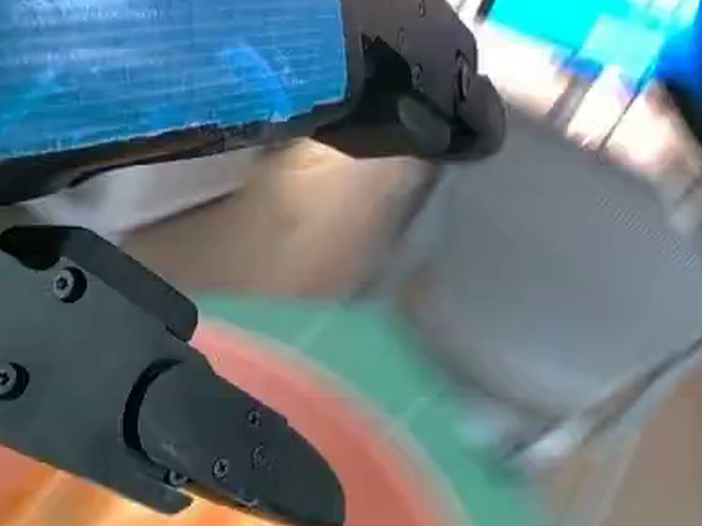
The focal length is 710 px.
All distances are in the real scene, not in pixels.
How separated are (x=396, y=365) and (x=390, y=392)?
1.41 inches

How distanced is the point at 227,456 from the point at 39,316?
0.122 ft

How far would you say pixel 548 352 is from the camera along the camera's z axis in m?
1.184

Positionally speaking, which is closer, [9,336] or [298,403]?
[9,336]

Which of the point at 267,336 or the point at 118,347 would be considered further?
the point at 267,336

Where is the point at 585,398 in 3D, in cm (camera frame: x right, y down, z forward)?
(39.8, 22.9, 122.1)

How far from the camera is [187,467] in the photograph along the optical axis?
95mm

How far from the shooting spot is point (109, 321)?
3.33 inches

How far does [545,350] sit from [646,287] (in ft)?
0.624

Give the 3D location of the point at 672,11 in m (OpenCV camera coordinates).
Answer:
(0.545, -0.427, 1.183)

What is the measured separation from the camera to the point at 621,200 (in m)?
1.064

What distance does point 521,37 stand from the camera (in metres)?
1.176

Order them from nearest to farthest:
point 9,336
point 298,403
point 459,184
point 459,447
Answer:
1. point 9,336
2. point 298,403
3. point 459,447
4. point 459,184

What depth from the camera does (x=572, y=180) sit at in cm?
106.8

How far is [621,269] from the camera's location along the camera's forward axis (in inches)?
43.68

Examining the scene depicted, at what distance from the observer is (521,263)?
1.128 m

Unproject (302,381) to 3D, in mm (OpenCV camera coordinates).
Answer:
(-19, 46, 283)

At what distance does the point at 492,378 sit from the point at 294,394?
0.978 meters

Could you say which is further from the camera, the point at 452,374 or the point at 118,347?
the point at 452,374

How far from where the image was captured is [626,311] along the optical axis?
1.141 metres

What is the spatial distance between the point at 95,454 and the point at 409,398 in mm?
408

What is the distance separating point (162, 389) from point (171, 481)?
0.046 feet

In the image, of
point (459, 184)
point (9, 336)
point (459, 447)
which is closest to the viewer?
point (9, 336)
